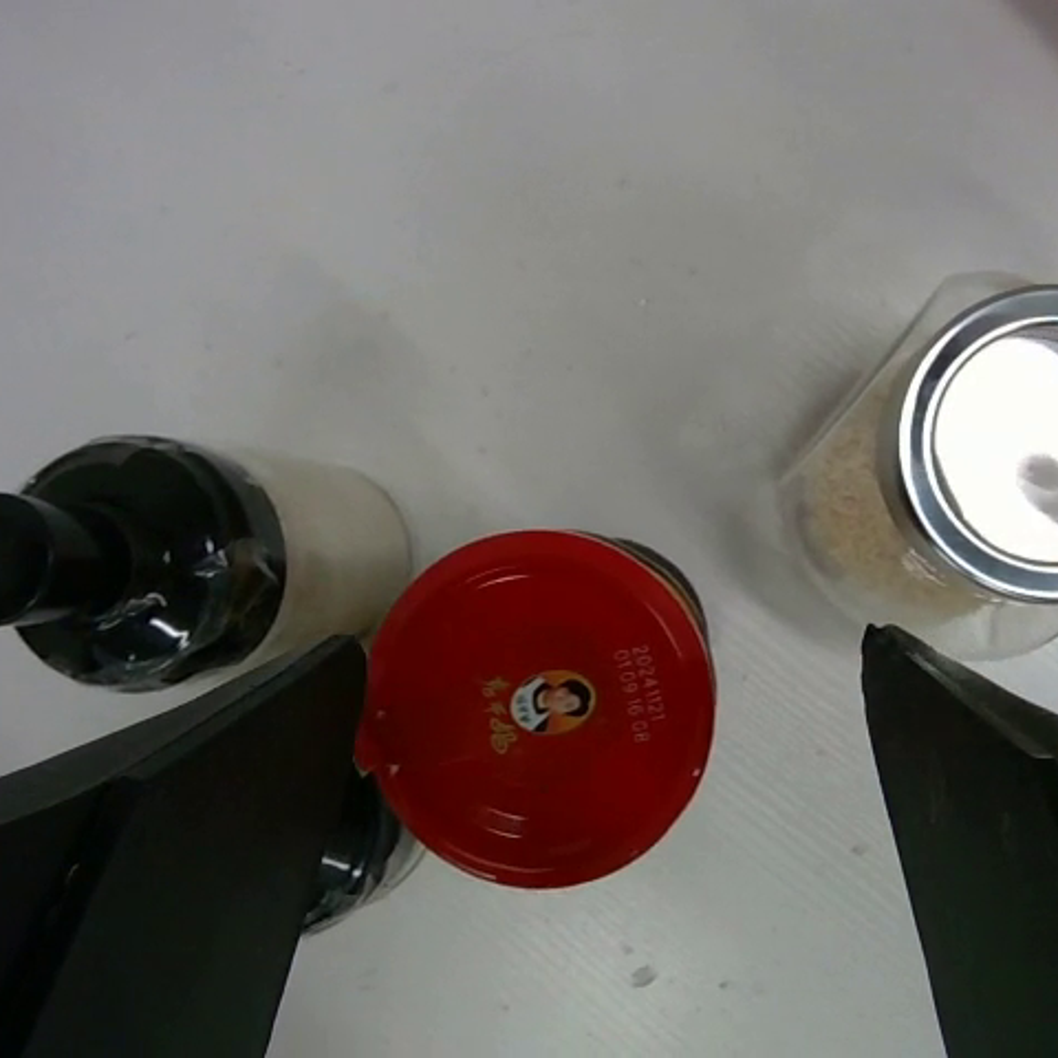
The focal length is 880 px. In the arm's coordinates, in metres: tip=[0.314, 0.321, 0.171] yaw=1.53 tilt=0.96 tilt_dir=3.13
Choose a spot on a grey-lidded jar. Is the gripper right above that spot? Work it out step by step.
Grey-lidded jar: at (1012, 472)
Where the gripper would land: (614, 645)
Error right in the picture ≈ 0.084 m
Error up in the picture ≈ 0.034 m
Picture right, in the arm's axes = (cos(yaw), sin(yaw)) = (cos(1.53), sin(1.53)) = (0.041, 0.999)
Picture up, in the arm's axes = (-sin(yaw), cos(yaw)) = (-0.999, 0.041)
Move = error right * picture right + error up * picture up = 0.084 * (0.041, 0.999) + 0.034 * (-0.999, 0.041) = (-0.031, 0.085) m
Goal = tip + move = (0.314, 0.321) + (-0.031, 0.085) = (0.283, 0.406) m
Distance to move = sqrt((-0.031)^2 + 0.085^2) = 0.090 m
Lined up (within 0.02 m)? 0.090 >= 0.02, so no
